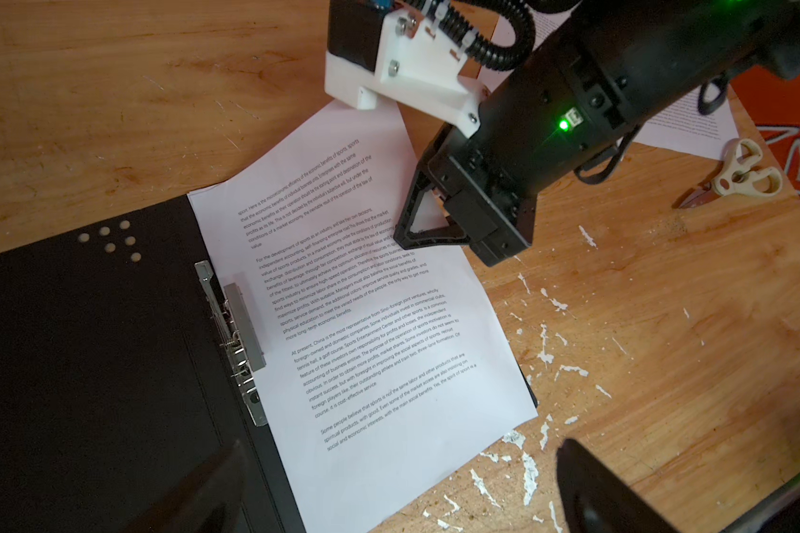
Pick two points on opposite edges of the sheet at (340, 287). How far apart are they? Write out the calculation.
Real span: about 32.8 cm
Endpoints: (278, 144), (428, 488)
Apparent span = sqrt((428 - 278)^2 + (488 - 144)^2) = 375 px
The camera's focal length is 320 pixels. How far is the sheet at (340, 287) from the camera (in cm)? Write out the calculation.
Depth = focal length * real span / apparent span = 320 * 32.8 / 375 = 28.0 cm
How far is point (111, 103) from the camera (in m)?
0.30
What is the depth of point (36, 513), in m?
0.21
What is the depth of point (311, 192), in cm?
31.4
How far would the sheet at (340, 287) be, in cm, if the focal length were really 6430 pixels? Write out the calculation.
Depth = focal length * real span / apparent span = 6430 * 32.8 / 375 = 562.4 cm
